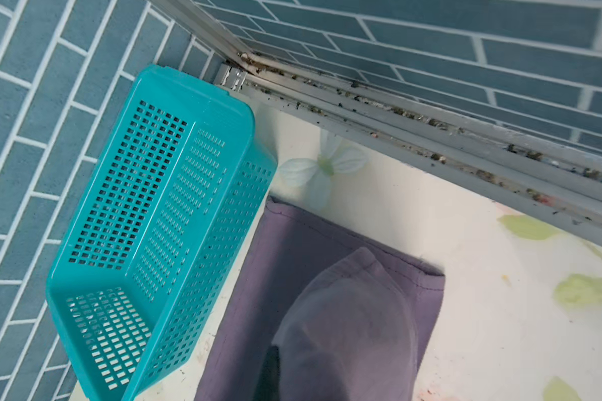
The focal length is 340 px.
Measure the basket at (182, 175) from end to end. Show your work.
Real size ≈ 36.2 cm
Edge pixels: (84, 391), (222, 89)
Size in pixels = √((222 - 84)² + (391 - 89)²) = 332 px
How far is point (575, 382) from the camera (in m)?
0.248
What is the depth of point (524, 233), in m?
0.287
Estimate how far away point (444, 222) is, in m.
0.323
